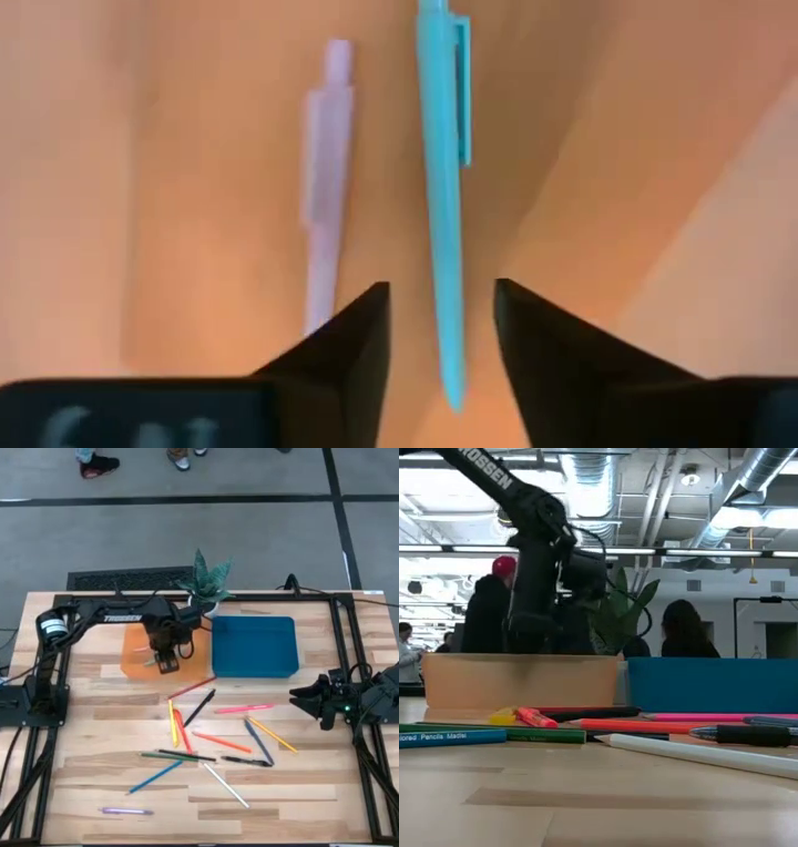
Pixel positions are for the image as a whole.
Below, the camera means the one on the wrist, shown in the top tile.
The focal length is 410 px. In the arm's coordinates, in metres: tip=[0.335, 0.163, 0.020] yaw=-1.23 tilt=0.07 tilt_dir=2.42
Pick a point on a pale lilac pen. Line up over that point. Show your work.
Pale lilac pen: at (327, 187)
Going straight down, the gripper lands at: (439, 265)
Error right in the image ≈ -0.033 m
Error up in the image ≈ 0.026 m
Image right, in the arm's axes = (cos(yaw), sin(yaw)) = (cos(-1.23), sin(-1.23)) = (0.334, -0.942)
Image up, in the arm's axes = (-sin(yaw), cos(yaw)) = (0.942, 0.334)
Move = error right * image right + error up * image up = -0.033 * (0.334, -0.942) + 0.026 * (0.942, 0.334) = (0.013, 0.040) m
New position = tip + move = (0.335, 0.163) + (0.013, 0.040) = (0.348, 0.203) m
Length of the move = sqrt(0.013^2 + 0.040^2) = 0.042 m
Lined up already (within 0.02 m)? 0.042 >= 0.02, so no
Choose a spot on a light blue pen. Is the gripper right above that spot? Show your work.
Light blue pen: at (444, 213)
Going straight down, the gripper lands at: (439, 265)
Error right in the image ≈ 0.001 m
Error up in the image ≈ 0.018 m
Image right, in the arm's axes = (cos(yaw), sin(yaw)) = (cos(-1.23), sin(-1.23)) = (0.334, -0.942)
Image up, in the arm's axes = (-sin(yaw), cos(yaw)) = (0.942, 0.334)
Move = error right * image right + error up * image up = 0.001 * (0.334, -0.942) + 0.018 * (0.942, 0.334) = (0.017, 0.005) m
New position = tip + move = (0.335, 0.163) + (0.017, 0.005) = (0.352, 0.168) m
Length of the move = sqrt(0.017^2 + 0.005^2) = 0.018 m
Lined up (within 0.02 m)? 0.018 < 0.02, so yes
